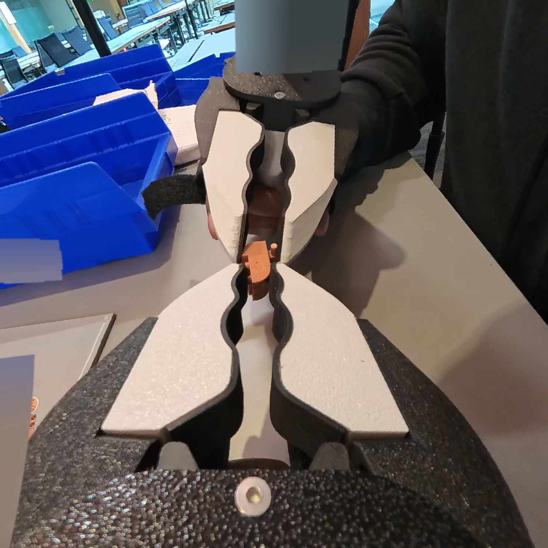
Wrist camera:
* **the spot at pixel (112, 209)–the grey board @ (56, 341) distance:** 4.9 inches
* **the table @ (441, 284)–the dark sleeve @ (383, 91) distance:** 8.1 inches
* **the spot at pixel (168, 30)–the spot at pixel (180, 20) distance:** 12.6 inches
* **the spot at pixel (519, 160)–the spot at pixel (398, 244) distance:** 3.4 inches
